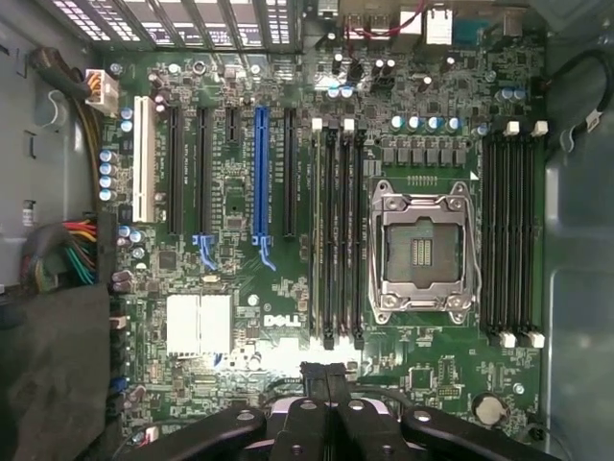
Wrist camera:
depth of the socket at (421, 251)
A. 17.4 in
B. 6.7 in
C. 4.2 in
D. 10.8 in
D
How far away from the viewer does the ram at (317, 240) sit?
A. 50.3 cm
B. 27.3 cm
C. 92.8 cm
B
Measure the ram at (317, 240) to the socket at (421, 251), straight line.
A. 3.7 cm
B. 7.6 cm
B
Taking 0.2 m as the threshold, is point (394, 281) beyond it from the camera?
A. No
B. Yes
B
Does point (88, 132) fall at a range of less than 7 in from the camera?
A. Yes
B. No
B
